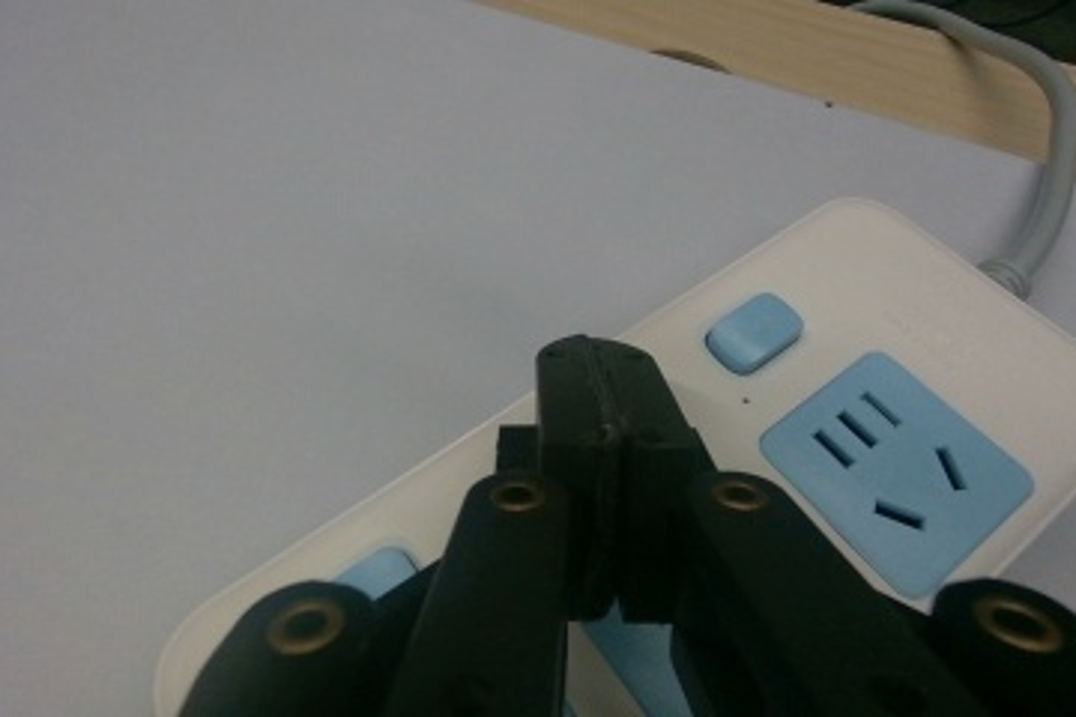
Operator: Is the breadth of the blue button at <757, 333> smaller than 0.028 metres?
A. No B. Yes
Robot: B
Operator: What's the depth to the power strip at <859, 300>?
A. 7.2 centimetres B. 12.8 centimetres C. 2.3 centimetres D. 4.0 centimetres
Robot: B
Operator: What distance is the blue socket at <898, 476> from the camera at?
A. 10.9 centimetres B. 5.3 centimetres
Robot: A
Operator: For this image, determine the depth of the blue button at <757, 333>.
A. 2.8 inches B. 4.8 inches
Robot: B
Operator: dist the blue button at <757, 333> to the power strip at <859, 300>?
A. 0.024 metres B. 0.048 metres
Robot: A
